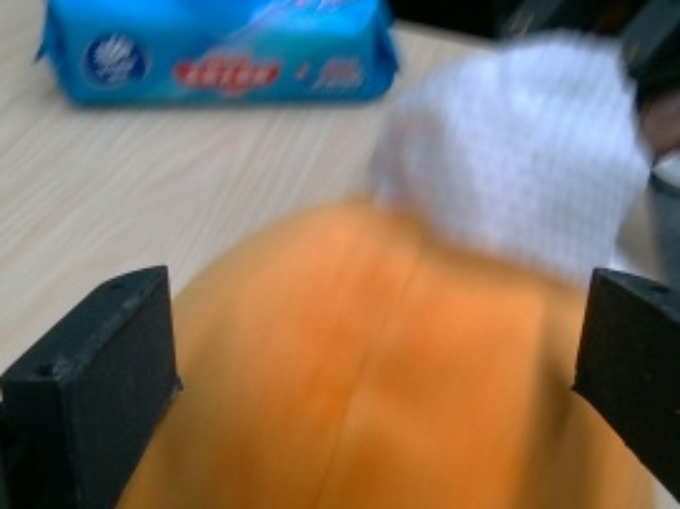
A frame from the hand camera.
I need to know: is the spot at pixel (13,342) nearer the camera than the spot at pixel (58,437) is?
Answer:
No.
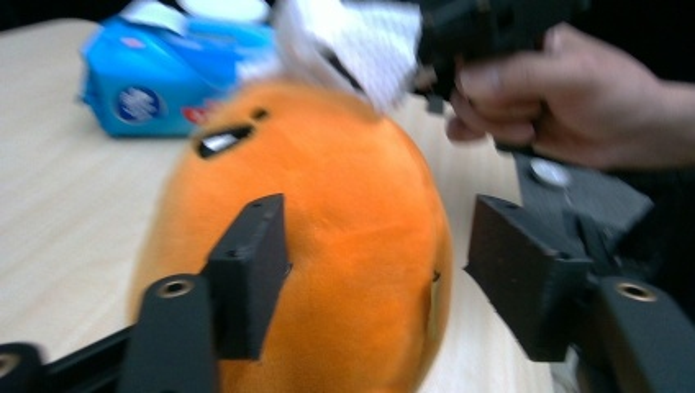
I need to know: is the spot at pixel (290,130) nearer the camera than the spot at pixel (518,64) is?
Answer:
Yes.
